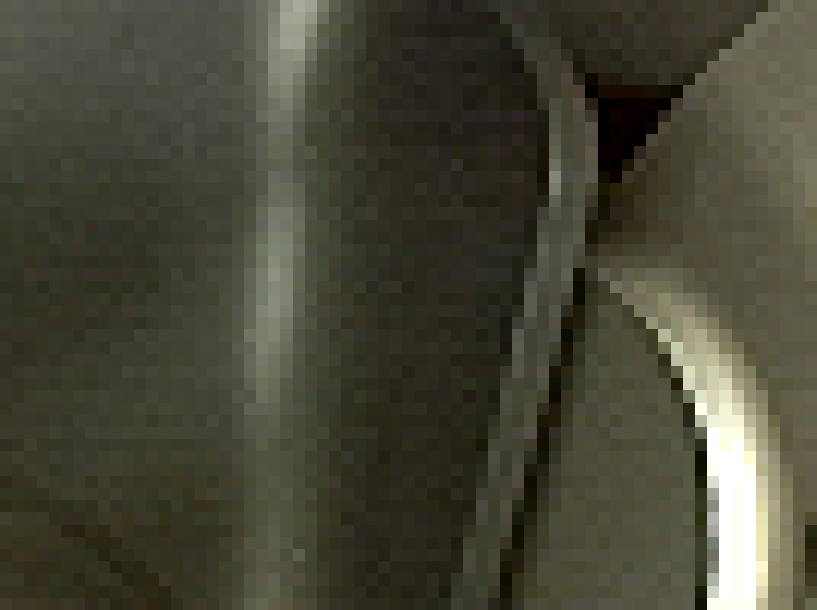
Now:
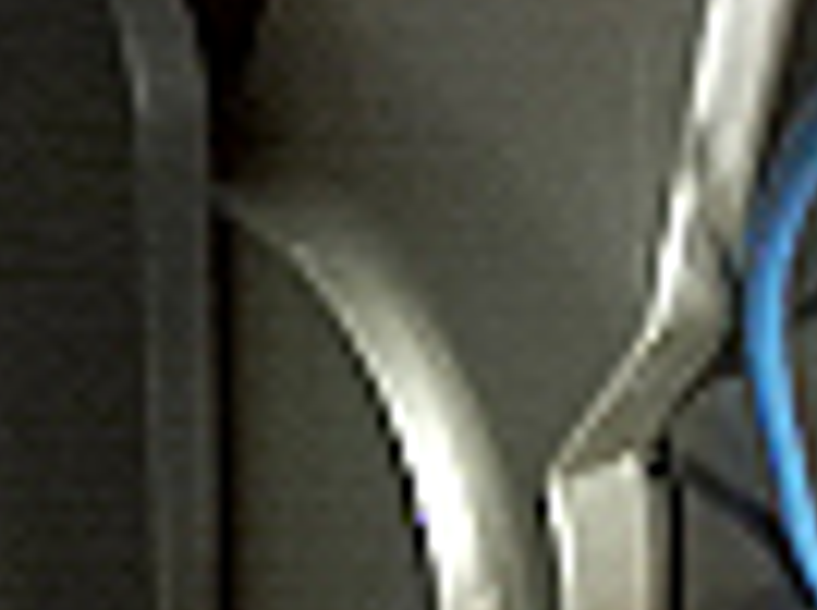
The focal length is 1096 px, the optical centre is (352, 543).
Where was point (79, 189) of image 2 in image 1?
[491, 240]
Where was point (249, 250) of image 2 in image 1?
[606, 305]
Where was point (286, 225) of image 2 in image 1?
[642, 294]
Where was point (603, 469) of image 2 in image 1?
out of view
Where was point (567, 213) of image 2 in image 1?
out of view
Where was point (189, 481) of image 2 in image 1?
[515, 471]
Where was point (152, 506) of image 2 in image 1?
[484, 484]
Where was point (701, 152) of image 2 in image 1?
out of view
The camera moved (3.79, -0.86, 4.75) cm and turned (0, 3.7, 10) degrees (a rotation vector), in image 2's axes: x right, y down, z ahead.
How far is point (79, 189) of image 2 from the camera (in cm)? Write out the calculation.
Same point in image 1: (491, 240)
Lens distortion: small
Corrected for the turn = (491, 240) rotated by (0, -3.7, -10) degrees = (366, 228)
Shift in x = 366 − 79 = 287 px
Pixels from centre = 366 − 352 = 14 px
Depth = (focal length × move right − pixels from centre × move ahead) ÷ shift = (1096 × 3.79 − 14 × 4.75) ÷ 287 = (4153.84 − 66.5) ÷ 287 = 4087.34 ÷ 287 = 14.2 cm
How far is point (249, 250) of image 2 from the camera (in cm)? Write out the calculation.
Same point in image 1: (606, 305)
Lens distortion: small
Corrected for the turn = (606, 305) rotated by (0, -3.7, -10) degrees = (488, 274)
Shift in x = 488 − 249 = 239 px
Pixels from centre = 488 − 352 = 136 px
Depth = (focal length × move right − pixels from centre × move ahead) ÷ shift = (1096 × 3.79 − 136 × 4.75) ÷ 239 = (4153.84 − 646) ÷ 239 = 3507.84 ÷ 239 = 14.7 cm
